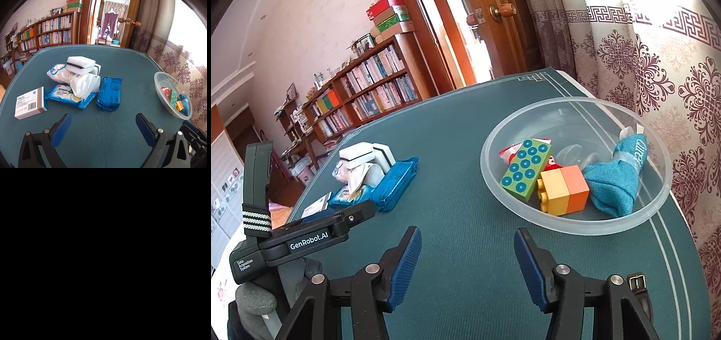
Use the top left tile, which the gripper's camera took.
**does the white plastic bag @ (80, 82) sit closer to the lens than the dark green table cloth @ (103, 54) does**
Yep

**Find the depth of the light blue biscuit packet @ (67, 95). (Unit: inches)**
It's about 6.0 in away.

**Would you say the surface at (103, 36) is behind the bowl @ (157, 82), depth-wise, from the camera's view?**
Yep

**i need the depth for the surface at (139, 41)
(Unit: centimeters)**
70.2 cm, roughly.

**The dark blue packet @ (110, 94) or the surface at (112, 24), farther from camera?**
Looks like the surface at (112, 24).

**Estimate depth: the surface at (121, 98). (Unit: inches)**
The depth is 7.7 in.

